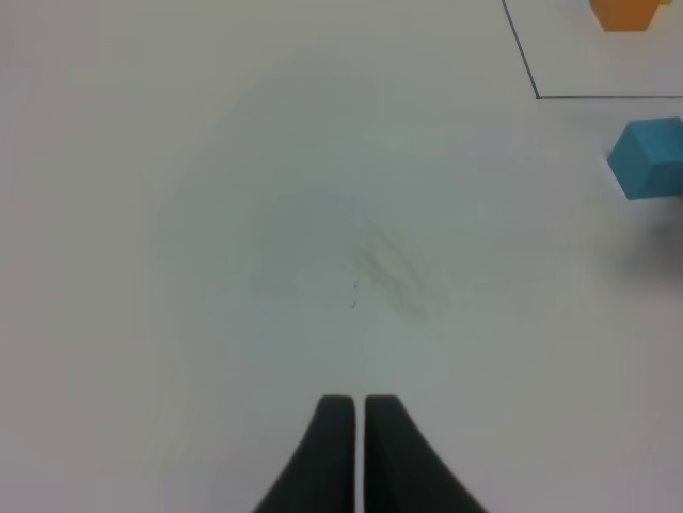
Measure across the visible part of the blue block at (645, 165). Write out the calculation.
Actual span: about 5.2 cm
Edges: (645, 121), (645, 197)
Apparent span = 197 - 121 = 76 px
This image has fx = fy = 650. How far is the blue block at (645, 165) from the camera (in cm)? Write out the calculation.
Depth = focal length * actual span / apparent span = 650 * 5.2 / 76 = 44.5 cm
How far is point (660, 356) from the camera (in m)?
0.385
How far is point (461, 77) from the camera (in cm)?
52.6
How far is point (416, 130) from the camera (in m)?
0.486
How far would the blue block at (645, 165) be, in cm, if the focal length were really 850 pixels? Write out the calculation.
Depth = focal length * actual span / apparent span = 850 * 5.2 / 76 = 58.2 cm
